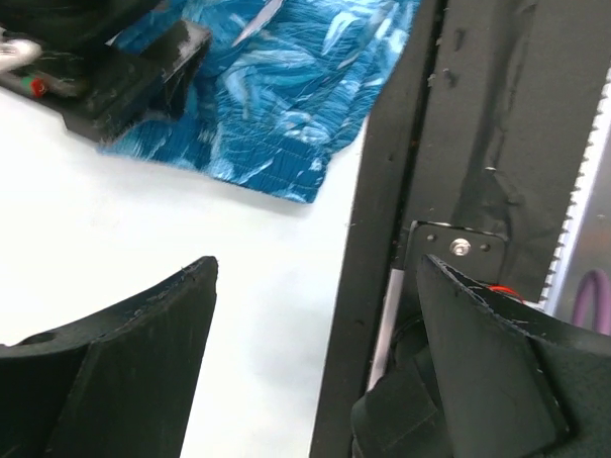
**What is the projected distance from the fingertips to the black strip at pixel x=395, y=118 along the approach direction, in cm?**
Approx. 17.6 centimeters.

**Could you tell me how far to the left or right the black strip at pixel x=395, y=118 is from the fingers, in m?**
That's 0.061 meters right.

